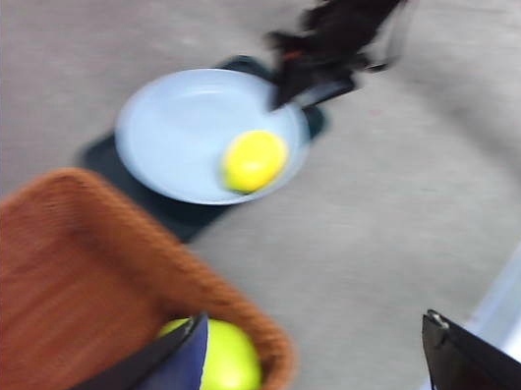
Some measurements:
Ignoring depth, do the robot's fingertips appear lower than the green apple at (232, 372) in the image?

Nope.

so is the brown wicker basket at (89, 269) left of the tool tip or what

Yep.

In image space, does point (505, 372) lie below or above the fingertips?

Below.

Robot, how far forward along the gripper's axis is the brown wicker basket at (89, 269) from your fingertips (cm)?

28.4cm.

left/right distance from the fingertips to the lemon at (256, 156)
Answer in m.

0.064m to the left.

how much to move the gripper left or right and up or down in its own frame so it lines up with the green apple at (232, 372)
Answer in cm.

6.4cm to the left, 14.3cm down.

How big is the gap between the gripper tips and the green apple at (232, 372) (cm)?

22.7cm.

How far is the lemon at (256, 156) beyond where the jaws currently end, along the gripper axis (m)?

0.352m.

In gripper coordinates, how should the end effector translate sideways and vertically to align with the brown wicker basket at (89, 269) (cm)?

22.1cm to the left, 11.2cm down.

